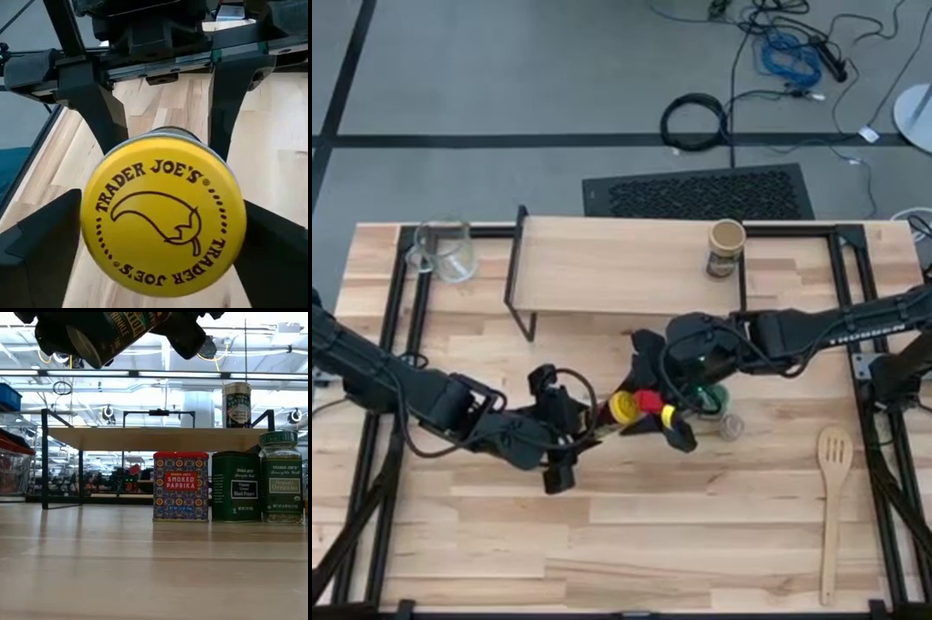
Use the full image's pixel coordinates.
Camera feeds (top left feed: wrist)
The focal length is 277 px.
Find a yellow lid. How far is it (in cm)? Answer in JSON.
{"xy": [163, 223], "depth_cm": 7.7}
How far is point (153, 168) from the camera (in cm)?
7.5
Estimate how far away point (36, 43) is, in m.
2.51
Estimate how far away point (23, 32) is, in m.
2.71
